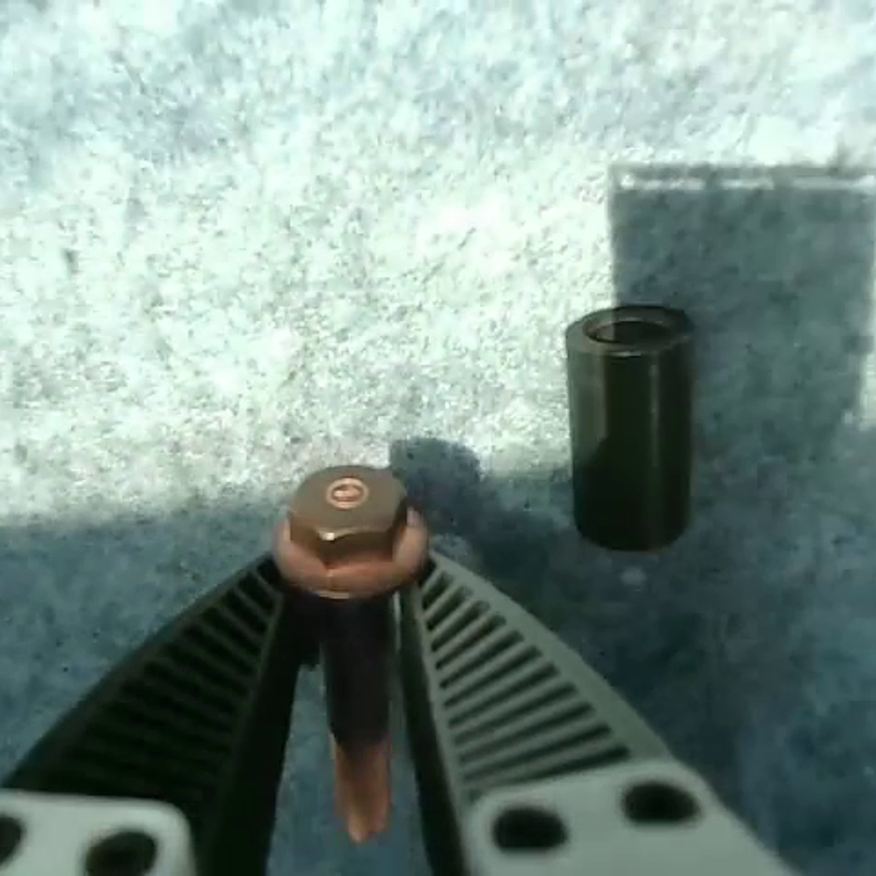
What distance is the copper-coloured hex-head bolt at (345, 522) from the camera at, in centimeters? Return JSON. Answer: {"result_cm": 11.2}
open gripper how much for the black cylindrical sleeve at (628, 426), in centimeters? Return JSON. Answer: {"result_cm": 1.7}
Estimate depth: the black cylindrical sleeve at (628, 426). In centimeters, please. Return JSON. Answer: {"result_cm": 11.3}
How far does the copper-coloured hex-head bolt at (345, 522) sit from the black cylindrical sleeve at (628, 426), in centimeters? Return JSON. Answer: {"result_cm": 4.1}
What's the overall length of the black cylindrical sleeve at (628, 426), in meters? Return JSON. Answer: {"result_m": 0.036}
